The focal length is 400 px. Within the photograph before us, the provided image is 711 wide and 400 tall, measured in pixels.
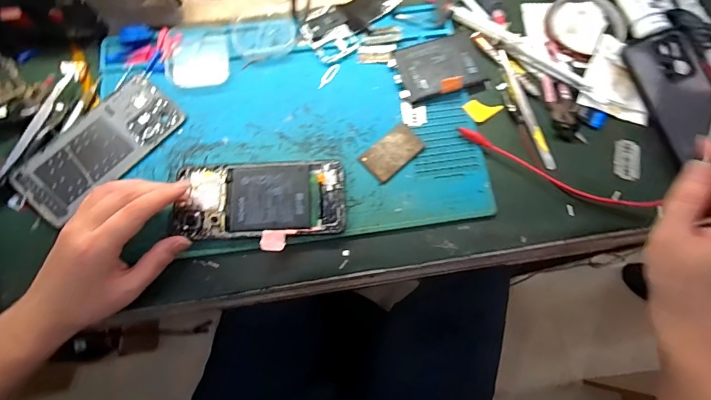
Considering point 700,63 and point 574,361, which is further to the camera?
point 574,361

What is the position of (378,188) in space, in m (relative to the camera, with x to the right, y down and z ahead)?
(0.023, -0.011, 0.392)

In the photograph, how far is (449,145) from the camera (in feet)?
1.335

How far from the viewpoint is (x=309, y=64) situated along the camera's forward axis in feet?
1.409

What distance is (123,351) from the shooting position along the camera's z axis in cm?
91.1

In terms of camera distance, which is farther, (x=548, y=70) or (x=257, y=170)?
(x=548, y=70)

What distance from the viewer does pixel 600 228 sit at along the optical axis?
391 millimetres

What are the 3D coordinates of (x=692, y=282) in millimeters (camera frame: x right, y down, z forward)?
(249, 61, 298)

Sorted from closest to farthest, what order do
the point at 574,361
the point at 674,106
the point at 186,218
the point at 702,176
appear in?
the point at 702,176 → the point at 186,218 → the point at 674,106 → the point at 574,361

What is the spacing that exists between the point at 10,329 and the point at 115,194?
0.130m

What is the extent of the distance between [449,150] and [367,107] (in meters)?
0.095

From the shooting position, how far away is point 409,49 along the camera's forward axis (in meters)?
0.432

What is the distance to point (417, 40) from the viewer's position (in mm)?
440

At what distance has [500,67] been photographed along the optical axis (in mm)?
434

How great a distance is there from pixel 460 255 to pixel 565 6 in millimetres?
319

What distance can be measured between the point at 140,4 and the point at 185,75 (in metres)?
0.090

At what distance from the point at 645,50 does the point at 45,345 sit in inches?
24.15

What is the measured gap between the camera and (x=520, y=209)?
38.5 centimetres

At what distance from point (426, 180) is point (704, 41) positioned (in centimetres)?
32.8

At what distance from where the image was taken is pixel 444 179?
15.64 inches

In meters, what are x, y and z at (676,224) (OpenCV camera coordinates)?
(0.243, 0.018, 0.305)

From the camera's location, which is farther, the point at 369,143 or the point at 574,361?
the point at 574,361

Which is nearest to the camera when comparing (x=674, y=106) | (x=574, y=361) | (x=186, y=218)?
(x=186, y=218)
